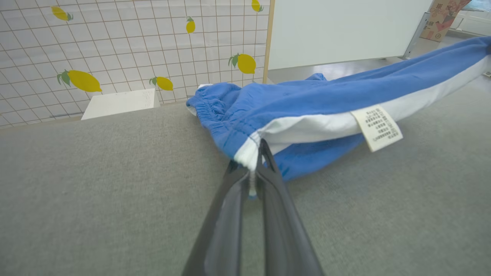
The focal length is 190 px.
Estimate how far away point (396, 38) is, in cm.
117.8
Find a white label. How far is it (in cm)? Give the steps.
Location: (381, 130)
Opposite edges: (368, 107), (388, 145)
Apparent size = √((388 − 368)² + (145 − 107)²) = 43 px
Real size ≈ 2.8 cm
Depth = focal length × real size / apparent size = 190 × 2.8 / 43 = 12.4 cm
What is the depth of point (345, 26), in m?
1.007
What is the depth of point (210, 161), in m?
0.193
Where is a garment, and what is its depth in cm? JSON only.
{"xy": [399, 85], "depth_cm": 13.9}
